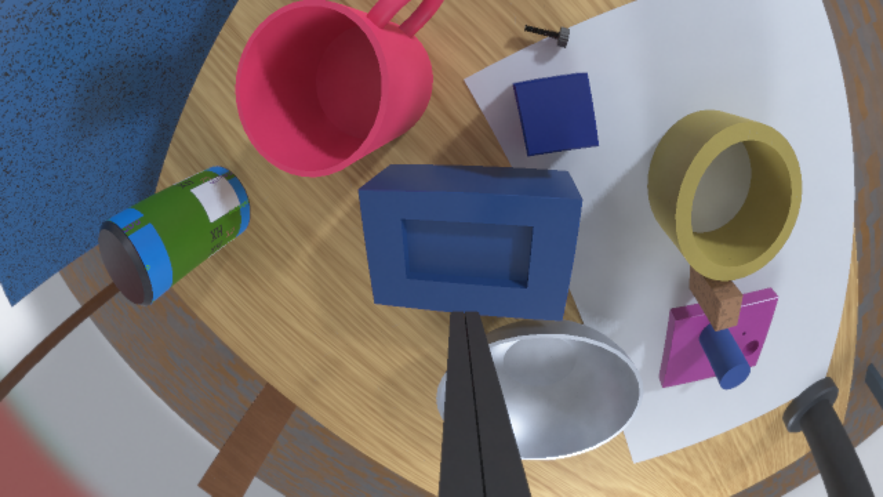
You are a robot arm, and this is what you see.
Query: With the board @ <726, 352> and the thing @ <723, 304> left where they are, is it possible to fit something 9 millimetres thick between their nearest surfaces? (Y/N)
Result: Y.
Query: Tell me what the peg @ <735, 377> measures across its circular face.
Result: 27 millimetres.
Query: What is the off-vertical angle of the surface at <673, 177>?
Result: 0 deg.
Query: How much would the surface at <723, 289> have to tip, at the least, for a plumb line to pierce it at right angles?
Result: 90 deg.
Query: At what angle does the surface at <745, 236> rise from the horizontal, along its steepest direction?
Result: 90 deg.
